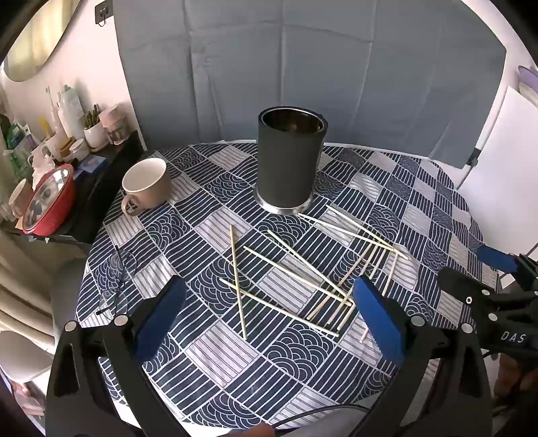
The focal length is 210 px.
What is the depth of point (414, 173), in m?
0.50
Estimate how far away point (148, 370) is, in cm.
19.6
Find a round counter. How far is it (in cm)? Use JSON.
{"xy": [437, 202], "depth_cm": 43.2}
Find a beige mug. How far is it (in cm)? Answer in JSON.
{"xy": [148, 187], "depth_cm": 32.0}
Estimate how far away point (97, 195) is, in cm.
32.9
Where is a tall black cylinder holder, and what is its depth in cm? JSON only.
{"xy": [289, 161], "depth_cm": 29.7}
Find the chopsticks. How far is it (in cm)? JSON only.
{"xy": [293, 276], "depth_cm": 30.2}
